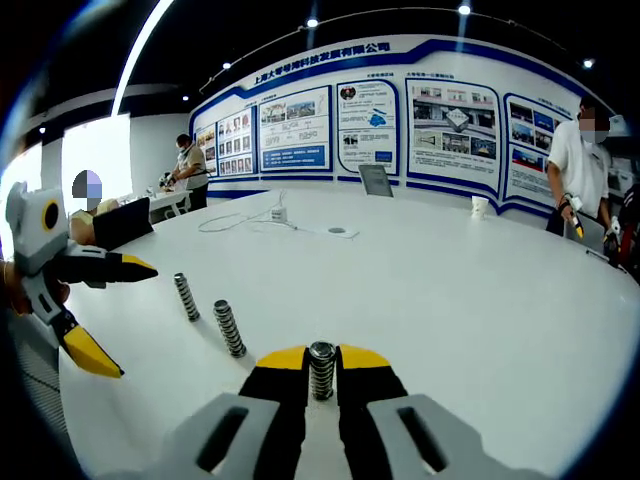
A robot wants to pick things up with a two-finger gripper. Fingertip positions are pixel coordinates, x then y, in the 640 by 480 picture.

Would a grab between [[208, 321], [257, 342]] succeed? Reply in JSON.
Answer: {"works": true}

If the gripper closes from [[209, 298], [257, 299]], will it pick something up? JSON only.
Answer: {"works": false, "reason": "misses"}

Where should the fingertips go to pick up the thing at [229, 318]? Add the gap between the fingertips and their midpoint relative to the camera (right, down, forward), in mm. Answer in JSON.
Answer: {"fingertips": [[210, 338], [249, 325]], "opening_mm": 38, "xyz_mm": [-80, 72, 157]}

